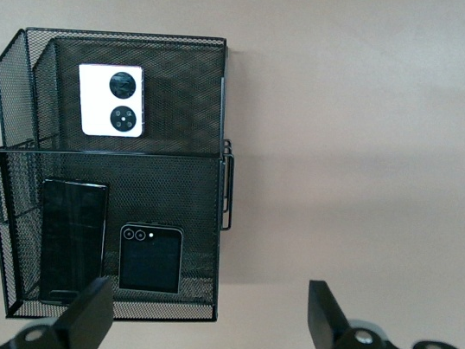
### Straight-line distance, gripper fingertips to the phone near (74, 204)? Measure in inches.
Roughly 11.2 in.

